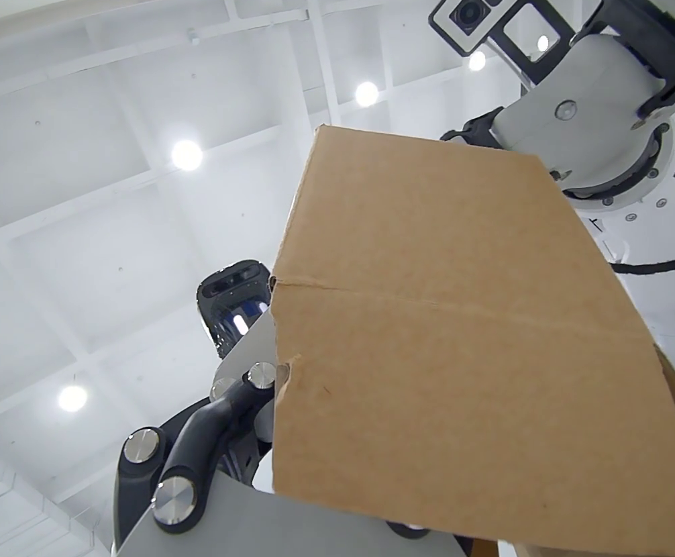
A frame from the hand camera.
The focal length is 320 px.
Find which of the spot at 529,245 and the spot at 58,122 lies farther from the camera.
The spot at 58,122, I'd say.
Need depth of the spot at 559,146 from the camera.
That's 0.14 meters.
Range to the spot at 227,134?
Close to 3.60 meters.
depth from camera for the spot at 374,57
3.62 meters or so.
what is distance of the spot at 100,543 to the camera
Approximately 4.11 meters.
How far off is the spot at 559,146 from the spot at 280,205?
Estimated: 4.10 meters.
